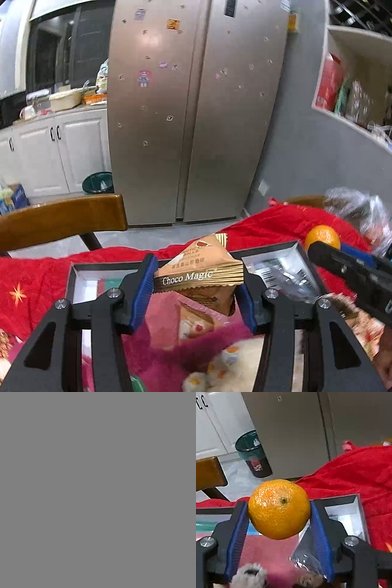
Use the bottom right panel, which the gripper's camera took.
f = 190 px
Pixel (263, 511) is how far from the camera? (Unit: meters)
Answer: roughly 0.11 meters
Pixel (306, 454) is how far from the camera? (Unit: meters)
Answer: roughly 1.19 meters
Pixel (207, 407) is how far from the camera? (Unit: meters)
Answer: roughly 1.33 meters
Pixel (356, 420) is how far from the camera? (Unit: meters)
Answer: roughly 0.99 meters
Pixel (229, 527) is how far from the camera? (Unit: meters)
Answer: roughly 0.09 meters
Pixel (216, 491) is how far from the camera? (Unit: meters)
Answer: roughly 0.54 meters
